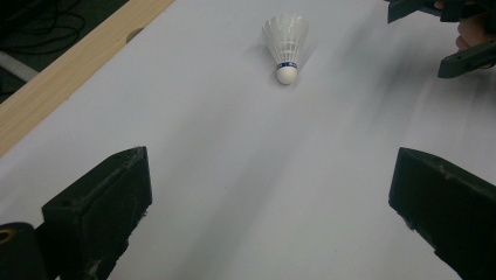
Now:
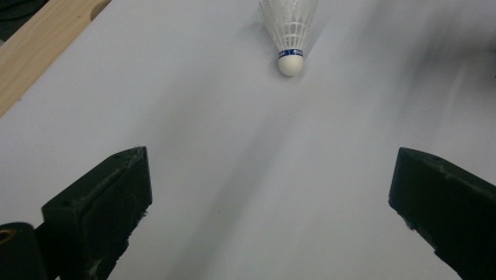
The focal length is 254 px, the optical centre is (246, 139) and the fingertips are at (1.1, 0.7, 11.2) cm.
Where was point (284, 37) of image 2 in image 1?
[282, 53]
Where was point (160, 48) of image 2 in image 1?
[181, 63]
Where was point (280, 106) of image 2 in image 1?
[278, 108]
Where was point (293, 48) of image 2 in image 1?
[288, 61]
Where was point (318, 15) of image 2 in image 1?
[309, 39]
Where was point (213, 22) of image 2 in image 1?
[225, 44]
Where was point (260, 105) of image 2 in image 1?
[261, 107]
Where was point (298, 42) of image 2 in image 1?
[293, 57]
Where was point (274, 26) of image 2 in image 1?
[273, 45]
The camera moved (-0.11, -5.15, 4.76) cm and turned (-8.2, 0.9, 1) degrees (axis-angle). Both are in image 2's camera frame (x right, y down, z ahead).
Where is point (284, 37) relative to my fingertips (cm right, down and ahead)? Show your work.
Same point in image 1: (282, 53)
Lens distortion: small
Corrected for the turn = (282, 53) rotated by (8.2, -0.9, -1) degrees = (278, 10)
Disparity in y = 10 - 37 = -27 px
Pixels from centre = 10 - 139 = -129 px
Depth = (focal length * move down - pixels from centre * move ahead) / disparity = (254 * (-5.15) - (-129) * 4.76) / (-27) = (-1308.1 - (-614.04)) / (-27) = -694.06 / (-27) = 25.7 cm
Right of the camera = (x - centre x) * depth / focal length = (284 - 246) * 25.7 / 254 = 3.8 cm
Down from the camera = (y - centre y) * depth / focal length = (37 - 139) * 25.7 / 254 = -10.3 cm
Offset = (right, down, depth) - fingertips = (3.8, -10.3, 25.7) - (1.1, 0.7, 11.2) = (2.7, -11.0, 14.5) cm
Between the fingers? no
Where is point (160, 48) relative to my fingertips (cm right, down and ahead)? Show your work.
Same point in image 1: (181, 63)
Lens distortion: small
Corrected for the turn = (181, 63) rotated by (8.2, -0.9, -1) degrees = (171, 22)
Disparity in y = 22 - 48 = -26 px
Pixels from centre = 22 - 139 = -117 px
Depth = (focal length * move down - pixels from centre * move ahead) / disparity = (254 * (-5.15) - (-117) * 4.76) / (-26) = (-1308.1 - (-556.92)) / (-26) = -751.18 / (-26) = 28.9 cm
Right of the camera = (x - centre x) * depth / focal length = (160 - 246) * 28.9 / 254 = -9.8 cm
Down from the camera = (y - centre y) * depth / focal length = (48 - 139) * 28.9 / 254 = -10.4 cm
Offset = (right, down, depth) - fingertips = (-9.8, -10.4, 28.9) - (1.1, 0.7, 11.2) = (-10.9, -11.1, 17.7) cm
Between the fingers? no
